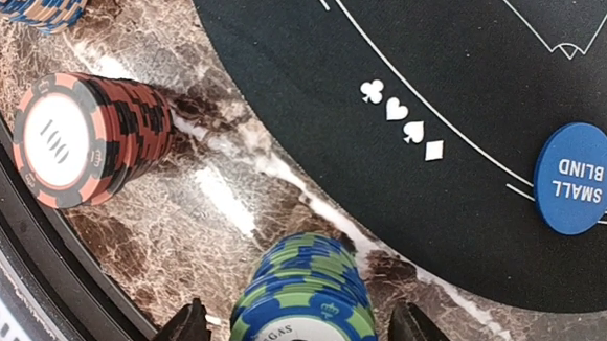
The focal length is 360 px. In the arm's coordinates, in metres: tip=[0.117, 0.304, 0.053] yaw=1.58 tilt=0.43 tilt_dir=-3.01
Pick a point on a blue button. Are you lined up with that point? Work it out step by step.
Blue button: at (576, 168)
Going straight down, the gripper lands at: (299, 322)
Error right in the picture ≈ 0.115 m
Error up in the picture ≈ 0.039 m
Picture right, in the arm's axes = (cos(yaw), sin(yaw)) = (cos(1.58), sin(1.58)) = (-0.009, 1.000)
Picture up, in the arm's axes = (-sin(yaw), cos(yaw)) = (-1.000, -0.009)
Move = error right × picture right + error up × picture up = 0.115 × (-0.009, 1.000) + 0.039 × (-1.000, -0.009) = (-0.040, 0.115) m
Target = tip + move = (0.117, 0.304) + (-0.040, 0.115) = (0.077, 0.419) m
Length of the move = √((-0.040)² + 0.115²) = 0.122 m
Lined up (within 0.02 m)? 0.122 ≥ 0.02, so no
